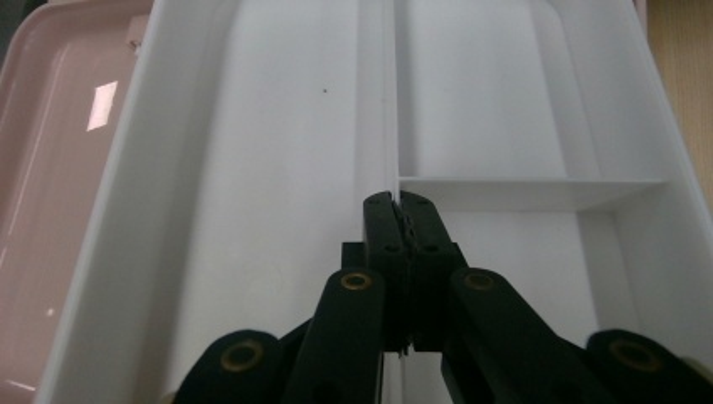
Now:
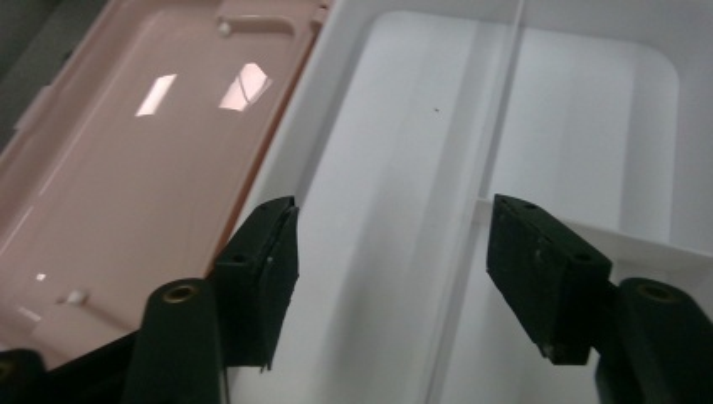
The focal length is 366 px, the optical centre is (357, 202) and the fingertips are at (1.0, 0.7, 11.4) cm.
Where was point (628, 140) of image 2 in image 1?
[545, 84]
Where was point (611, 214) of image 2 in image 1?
[555, 162]
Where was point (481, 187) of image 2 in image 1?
[402, 165]
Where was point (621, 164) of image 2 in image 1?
[545, 109]
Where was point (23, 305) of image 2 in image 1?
[13, 379]
